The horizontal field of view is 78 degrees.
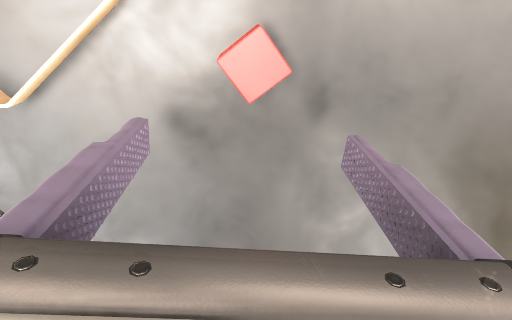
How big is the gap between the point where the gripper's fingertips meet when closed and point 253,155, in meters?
0.053

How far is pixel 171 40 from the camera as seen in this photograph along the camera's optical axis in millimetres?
221

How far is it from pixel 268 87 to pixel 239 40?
35 millimetres

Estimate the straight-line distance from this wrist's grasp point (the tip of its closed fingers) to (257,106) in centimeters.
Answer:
4.7

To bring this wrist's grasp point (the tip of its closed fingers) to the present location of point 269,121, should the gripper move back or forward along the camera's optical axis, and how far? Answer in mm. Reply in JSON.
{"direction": "forward", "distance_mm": 41}

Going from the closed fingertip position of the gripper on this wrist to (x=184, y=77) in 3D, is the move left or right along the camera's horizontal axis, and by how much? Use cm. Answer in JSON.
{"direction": "left", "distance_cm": 4.8}

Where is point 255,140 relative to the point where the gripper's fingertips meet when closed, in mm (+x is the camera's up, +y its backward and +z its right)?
(5, -47, 4)

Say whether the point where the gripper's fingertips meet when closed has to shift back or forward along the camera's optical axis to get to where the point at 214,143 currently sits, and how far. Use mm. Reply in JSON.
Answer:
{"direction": "forward", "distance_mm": 46}

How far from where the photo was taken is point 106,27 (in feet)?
0.708

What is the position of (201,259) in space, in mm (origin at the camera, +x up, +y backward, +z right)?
(-23, -74, -13)

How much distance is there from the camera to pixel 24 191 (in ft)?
0.871

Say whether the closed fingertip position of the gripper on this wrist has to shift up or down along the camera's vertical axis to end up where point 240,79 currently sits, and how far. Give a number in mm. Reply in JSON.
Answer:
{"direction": "up", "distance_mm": 42}

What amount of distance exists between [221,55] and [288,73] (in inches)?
1.75

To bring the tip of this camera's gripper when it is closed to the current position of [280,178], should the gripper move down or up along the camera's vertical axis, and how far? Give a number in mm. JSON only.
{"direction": "down", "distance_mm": 27}

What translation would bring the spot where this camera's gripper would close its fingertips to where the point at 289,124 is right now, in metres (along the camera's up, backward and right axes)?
(0.018, -0.042, 0.031)

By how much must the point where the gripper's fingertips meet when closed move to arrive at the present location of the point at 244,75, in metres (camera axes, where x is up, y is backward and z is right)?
(0.044, 0.004, -0.003)

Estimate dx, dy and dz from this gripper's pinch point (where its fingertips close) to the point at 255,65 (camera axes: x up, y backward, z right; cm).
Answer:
(5.0, 0.7, 0.4)

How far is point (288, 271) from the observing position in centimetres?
7.3

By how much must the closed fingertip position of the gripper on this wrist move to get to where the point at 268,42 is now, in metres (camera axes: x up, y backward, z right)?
(0.063, 0.012, 0.012)

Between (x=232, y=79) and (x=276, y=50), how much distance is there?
1.31 inches
